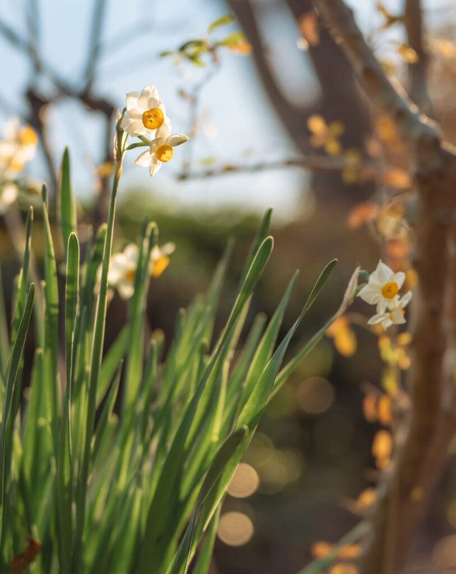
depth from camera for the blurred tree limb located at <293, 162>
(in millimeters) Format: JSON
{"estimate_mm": 855}
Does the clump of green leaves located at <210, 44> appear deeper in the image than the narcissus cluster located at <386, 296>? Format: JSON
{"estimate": true}
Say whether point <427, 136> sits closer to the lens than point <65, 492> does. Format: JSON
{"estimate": false}
